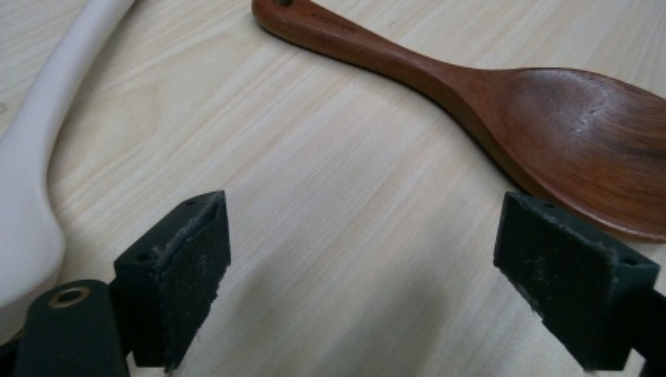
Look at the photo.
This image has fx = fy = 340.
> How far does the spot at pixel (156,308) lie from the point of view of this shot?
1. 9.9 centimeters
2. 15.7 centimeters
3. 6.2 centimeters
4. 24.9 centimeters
3
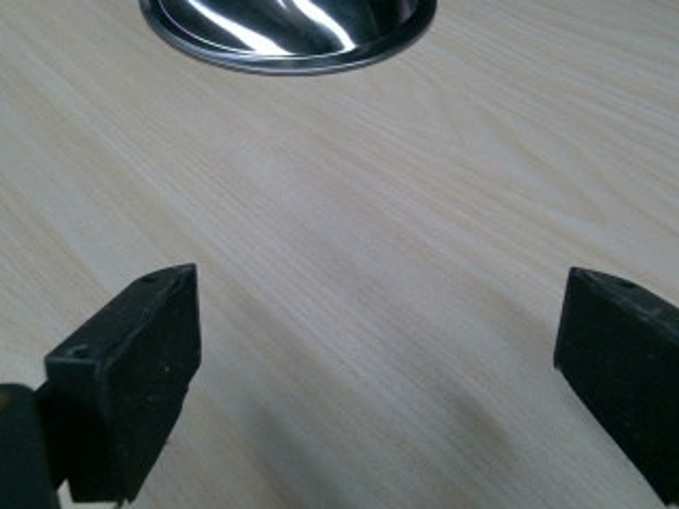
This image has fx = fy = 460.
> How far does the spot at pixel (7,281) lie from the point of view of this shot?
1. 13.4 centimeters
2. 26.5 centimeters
1
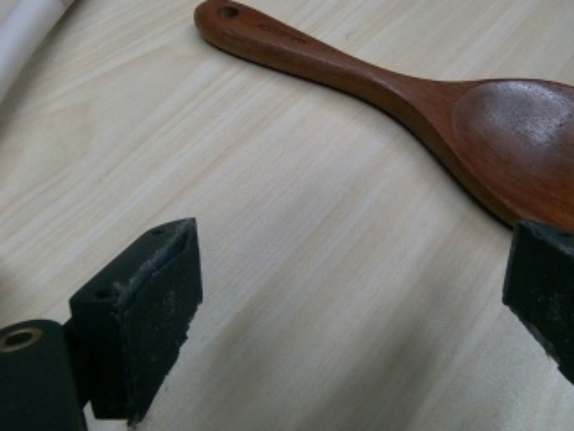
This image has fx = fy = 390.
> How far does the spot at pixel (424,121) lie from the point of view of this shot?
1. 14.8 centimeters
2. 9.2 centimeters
1
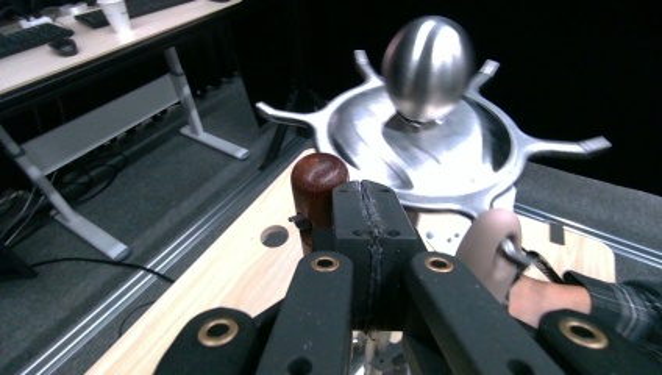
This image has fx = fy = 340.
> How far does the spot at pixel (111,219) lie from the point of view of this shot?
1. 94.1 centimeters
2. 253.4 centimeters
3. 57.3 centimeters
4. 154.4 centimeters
4
